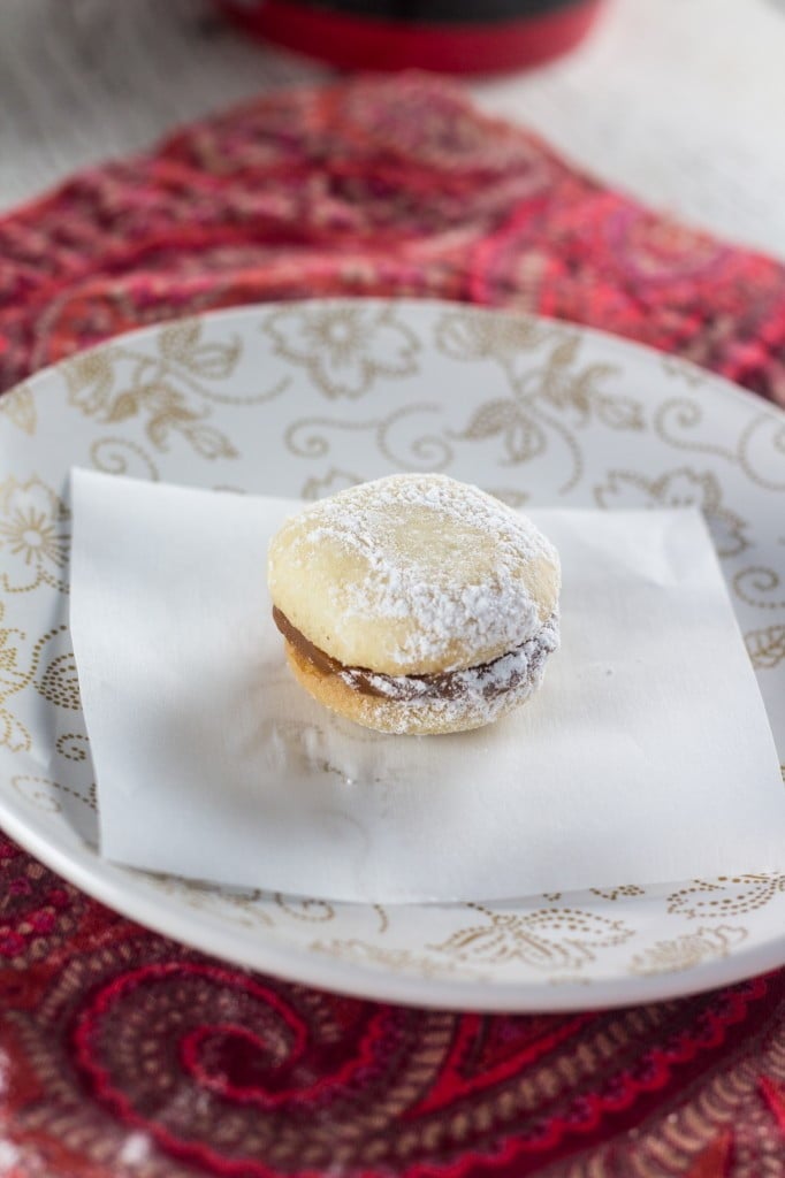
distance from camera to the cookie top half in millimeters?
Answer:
336
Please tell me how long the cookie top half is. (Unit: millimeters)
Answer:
50
